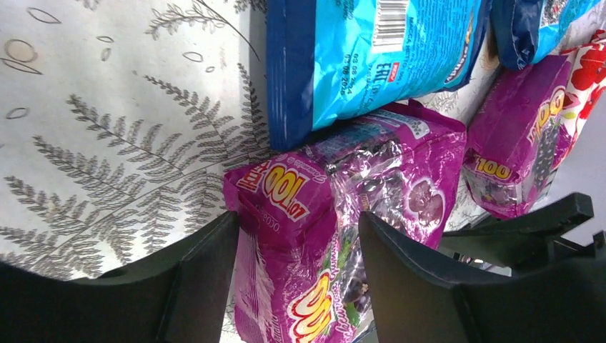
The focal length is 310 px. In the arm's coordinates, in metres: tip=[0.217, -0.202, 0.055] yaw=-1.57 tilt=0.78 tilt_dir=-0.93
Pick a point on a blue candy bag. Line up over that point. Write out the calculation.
Blue candy bag: pixel (362, 53)
Going straight down, the gripper lands at: (300, 213)
Error right in the image ≈ 0.041 m
Error up in the image ≈ 0.071 m
Image right, in the arm's axes = (cos(yaw), sin(yaw)) = (cos(-1.57), sin(-1.57)) = (0.001, -1.000)
Image up, in the arm's axes = (-sin(yaw), cos(yaw)) = (1.000, 0.001)
Move = error right × image right + error up × image up = 0.041 × (0.001, -1.000) + 0.071 × (1.000, 0.001) = (0.071, -0.041) m
Target = tip + move = (0.217, -0.202) + (0.071, -0.041) = (0.288, -0.243) m
Distance to move = √(0.071² + (-0.041)²) = 0.082 m
Already lined up (within 0.02 m)? 0.082 ≥ 0.02, so no
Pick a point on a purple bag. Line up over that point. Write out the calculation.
Purple bag: pixel (514, 128)
Going straight down, the gripper lands at: (300, 213)
Error right in the image ≈ 0.248 m
Error up in the image ≈ -0.001 m
Image right, in the arm's axes = (cos(yaw), sin(yaw)) = (cos(-1.57), sin(-1.57)) = (0.001, -1.000)
Image up, in the arm's axes = (-sin(yaw), cos(yaw)) = (1.000, 0.001)
Move = error right × image right + error up × image up = 0.248 × (0.001, -1.000) + (-0.001) × (1.000, 0.001) = (-0.001, -0.248) m
Target = tip + move = (0.217, -0.202) + (-0.001, -0.248) = (0.216, -0.450) m
Distance to move = √((-0.001)² + (-0.248)²) = 0.248 m
Already lined up (within 0.02 m)? 0.248 ≥ 0.02, so no
